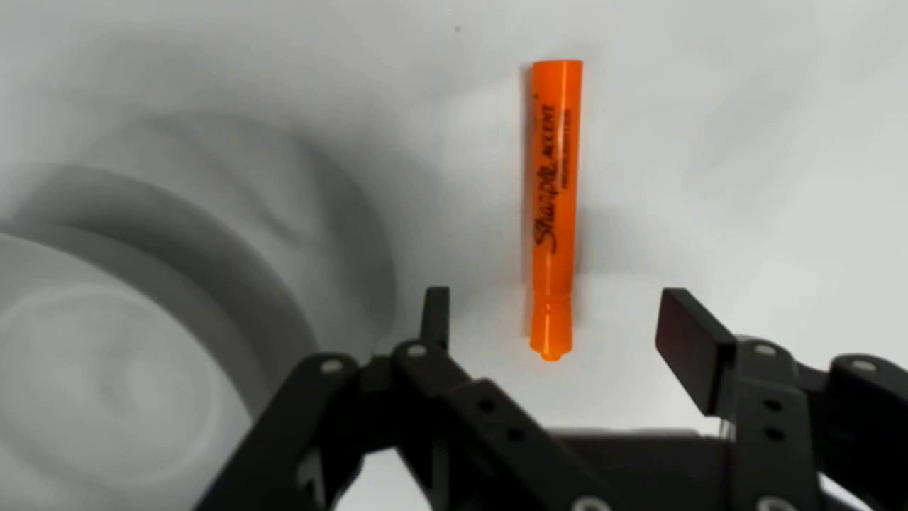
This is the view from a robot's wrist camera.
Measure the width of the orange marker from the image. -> 1.7 cm
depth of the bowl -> 21.5 cm
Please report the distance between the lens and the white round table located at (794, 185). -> 21.9 cm
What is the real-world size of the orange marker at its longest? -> 11.8 cm
